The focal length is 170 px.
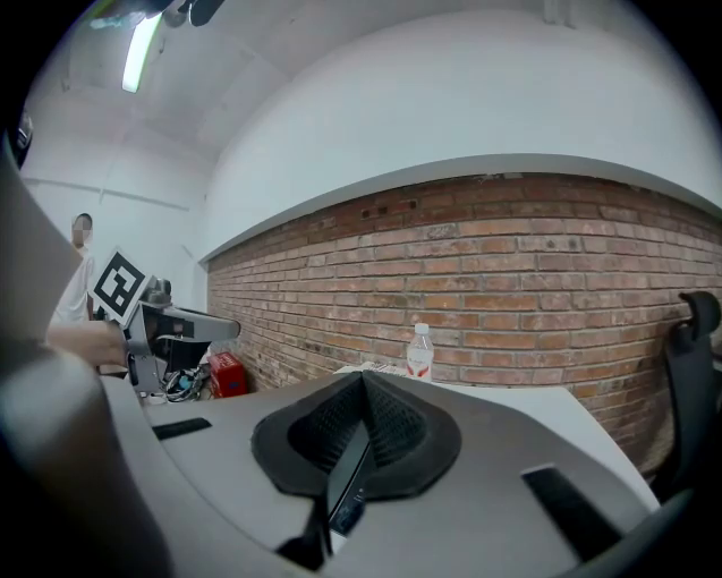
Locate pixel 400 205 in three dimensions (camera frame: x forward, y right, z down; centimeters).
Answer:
(59.9, 14.9, -31.4)

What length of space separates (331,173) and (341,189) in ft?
0.297

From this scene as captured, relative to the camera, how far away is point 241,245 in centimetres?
124.4

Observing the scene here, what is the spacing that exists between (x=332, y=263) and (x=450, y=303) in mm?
501

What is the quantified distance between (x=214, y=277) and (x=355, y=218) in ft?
6.339

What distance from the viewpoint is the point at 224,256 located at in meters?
1.466

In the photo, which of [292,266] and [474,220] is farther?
[292,266]

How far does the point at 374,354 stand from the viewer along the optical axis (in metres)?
0.632

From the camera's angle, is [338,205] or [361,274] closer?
[361,274]

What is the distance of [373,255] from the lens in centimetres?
64.9

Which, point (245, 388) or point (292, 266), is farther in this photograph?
point (245, 388)

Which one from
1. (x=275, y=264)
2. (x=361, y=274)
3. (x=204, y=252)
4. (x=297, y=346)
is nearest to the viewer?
(x=361, y=274)

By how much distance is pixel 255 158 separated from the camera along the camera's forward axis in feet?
3.195

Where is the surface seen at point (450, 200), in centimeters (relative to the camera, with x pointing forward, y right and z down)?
(51.0, 30.7, -30.5)

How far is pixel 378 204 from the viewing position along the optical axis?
64.5 cm

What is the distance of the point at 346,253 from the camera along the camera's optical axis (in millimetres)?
713

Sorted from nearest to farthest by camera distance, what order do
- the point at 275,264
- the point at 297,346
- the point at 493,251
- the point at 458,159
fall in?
the point at 458,159 < the point at 493,251 < the point at 297,346 < the point at 275,264

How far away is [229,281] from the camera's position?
136.3 cm

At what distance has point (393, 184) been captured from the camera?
537 millimetres

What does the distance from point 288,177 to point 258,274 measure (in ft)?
2.187

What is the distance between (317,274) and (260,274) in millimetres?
553

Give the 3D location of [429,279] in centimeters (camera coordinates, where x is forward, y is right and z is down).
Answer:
(54.4, 22.5, -3.2)

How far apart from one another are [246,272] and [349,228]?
0.963 meters
